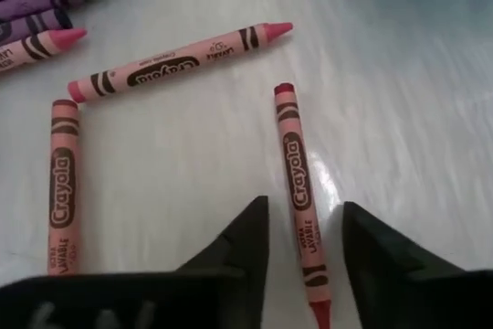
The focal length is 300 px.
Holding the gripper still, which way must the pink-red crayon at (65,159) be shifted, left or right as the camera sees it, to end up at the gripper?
right
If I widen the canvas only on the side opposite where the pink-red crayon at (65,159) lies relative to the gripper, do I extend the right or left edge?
right
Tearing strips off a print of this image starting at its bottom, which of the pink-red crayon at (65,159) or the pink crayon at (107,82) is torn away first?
the pink-red crayon
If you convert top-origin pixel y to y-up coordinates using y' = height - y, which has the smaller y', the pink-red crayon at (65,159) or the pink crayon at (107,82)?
the pink-red crayon
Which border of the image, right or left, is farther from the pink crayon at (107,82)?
right
